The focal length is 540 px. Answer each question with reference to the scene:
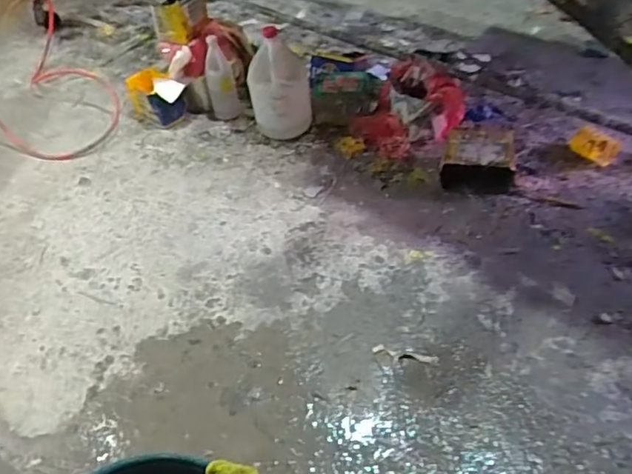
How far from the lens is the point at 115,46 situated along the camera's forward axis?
6.960 feet

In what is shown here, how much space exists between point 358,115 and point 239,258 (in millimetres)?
596

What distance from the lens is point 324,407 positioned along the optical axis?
1009 mm

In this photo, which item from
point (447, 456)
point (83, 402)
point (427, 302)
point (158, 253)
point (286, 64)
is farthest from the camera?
point (286, 64)

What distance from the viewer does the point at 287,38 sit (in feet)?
6.886

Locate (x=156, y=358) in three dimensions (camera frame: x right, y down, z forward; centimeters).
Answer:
(-32.6, 24.8, 110.3)

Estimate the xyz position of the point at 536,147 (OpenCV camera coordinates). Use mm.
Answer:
(595, -244, 1460)

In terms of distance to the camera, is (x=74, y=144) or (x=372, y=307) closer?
(x=372, y=307)

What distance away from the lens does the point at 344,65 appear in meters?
1.660

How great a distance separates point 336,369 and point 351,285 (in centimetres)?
21.4

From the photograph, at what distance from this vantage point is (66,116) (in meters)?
1.792

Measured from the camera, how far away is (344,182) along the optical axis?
4.775 feet

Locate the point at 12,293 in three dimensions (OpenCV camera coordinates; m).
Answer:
(-0.708, 0.132, 1.257)

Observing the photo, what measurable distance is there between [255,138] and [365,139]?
1.082ft

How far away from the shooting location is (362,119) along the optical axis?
62.30 inches

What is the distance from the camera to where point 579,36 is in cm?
190.5

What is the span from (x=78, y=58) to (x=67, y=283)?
3.782 feet

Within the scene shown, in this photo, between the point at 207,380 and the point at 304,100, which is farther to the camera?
the point at 304,100

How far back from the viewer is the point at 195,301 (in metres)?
1.201

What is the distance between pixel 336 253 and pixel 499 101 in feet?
2.388

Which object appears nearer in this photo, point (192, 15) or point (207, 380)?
point (207, 380)

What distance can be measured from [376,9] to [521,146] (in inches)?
41.80

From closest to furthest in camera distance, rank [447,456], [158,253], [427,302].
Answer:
1. [447,456]
2. [427,302]
3. [158,253]
